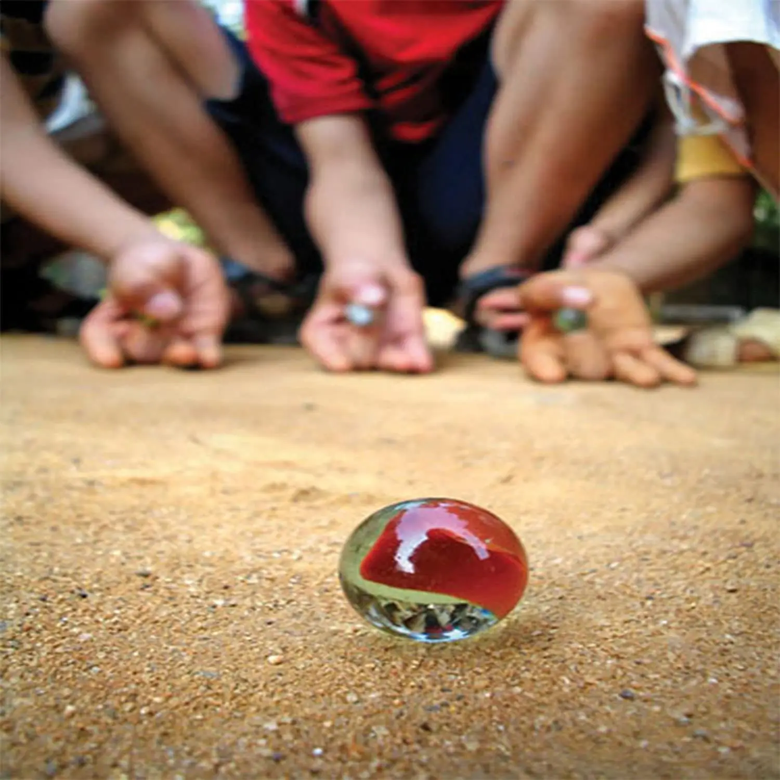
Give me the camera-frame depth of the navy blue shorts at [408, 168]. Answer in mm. ~1178 mm
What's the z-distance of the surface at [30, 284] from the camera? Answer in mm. ~1352 mm
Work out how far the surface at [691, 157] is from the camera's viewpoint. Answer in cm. ~101.5 cm
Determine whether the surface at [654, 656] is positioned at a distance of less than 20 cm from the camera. no
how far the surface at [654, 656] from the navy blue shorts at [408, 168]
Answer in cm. ~71.1 cm
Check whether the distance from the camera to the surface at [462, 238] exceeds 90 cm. yes
